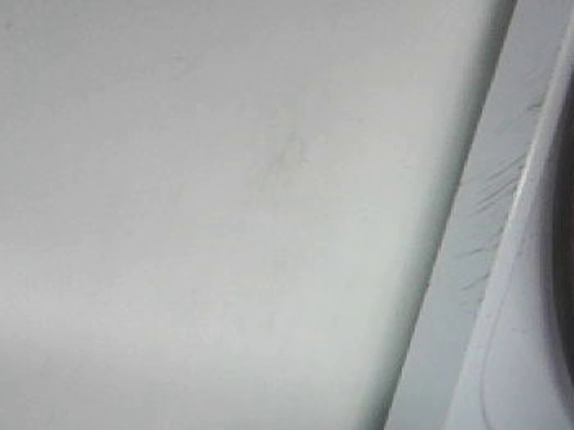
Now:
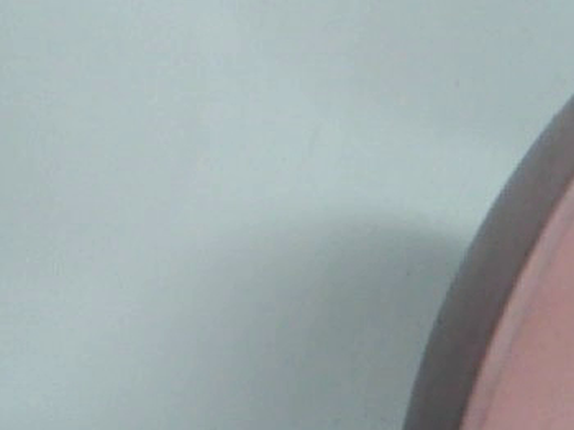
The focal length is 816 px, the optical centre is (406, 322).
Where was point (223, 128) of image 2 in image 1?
out of view
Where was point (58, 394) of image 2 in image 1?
out of view
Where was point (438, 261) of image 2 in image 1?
out of view
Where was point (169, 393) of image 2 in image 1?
out of view
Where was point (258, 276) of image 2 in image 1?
out of view
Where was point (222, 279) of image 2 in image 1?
out of view
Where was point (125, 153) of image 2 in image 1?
out of view
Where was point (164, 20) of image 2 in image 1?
out of view
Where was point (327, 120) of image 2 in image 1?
out of view
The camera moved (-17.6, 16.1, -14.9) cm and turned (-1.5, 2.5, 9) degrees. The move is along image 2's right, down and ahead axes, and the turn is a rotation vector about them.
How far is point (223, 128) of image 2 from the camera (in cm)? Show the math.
Match in image 1: out of view, so can't triangulate
Depth by eye ~ 26.8 cm
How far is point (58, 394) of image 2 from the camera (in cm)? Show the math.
Match in image 1: out of view, so can't triangulate
Depth by eye ~ 24.4 cm
